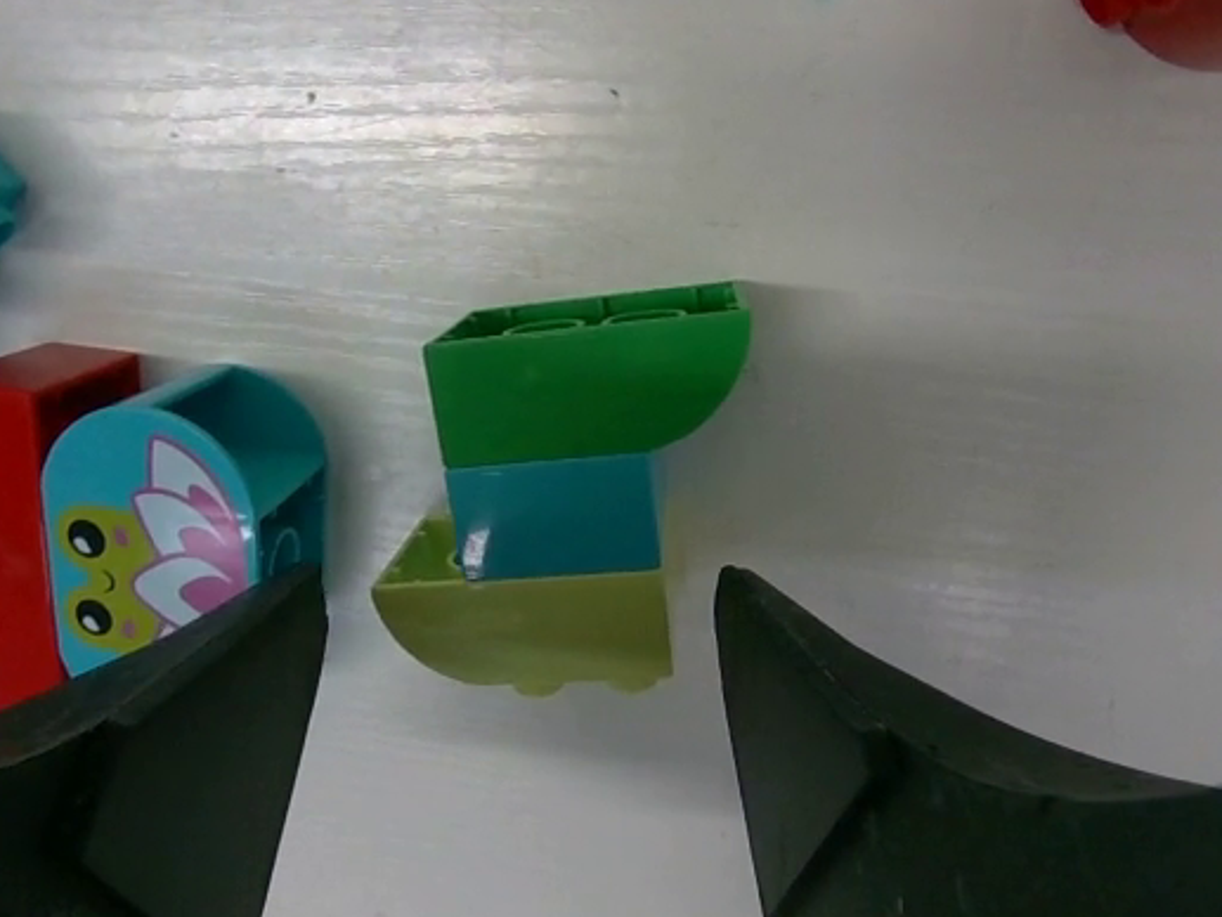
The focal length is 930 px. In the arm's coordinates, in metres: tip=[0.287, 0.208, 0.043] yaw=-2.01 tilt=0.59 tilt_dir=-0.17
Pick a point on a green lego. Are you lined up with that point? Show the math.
Green lego: at (592, 376)
Where the gripper would land: (515, 589)
Error right in the image ≈ 0.013 m
Error up in the image ≈ 0.036 m
Image right, in the arm's axes = (cos(yaw), sin(yaw)) = (cos(-2.01), sin(-2.01)) = (-0.425, -0.905)
Image up, in the arm's axes = (-sin(yaw), cos(yaw)) = (0.905, -0.425)
Move = error right · image right + error up · image up = 0.013 · (-0.425, -0.905) + 0.036 · (0.905, -0.425) = (0.027, -0.027) m
New position = tip + move = (0.287, 0.208) + (0.027, -0.027) = (0.314, 0.181) m
Distance to move = √(0.027² + (-0.027)²) = 0.038 m
Lined up (within 0.02 m)? 0.038 ≥ 0.02, so no
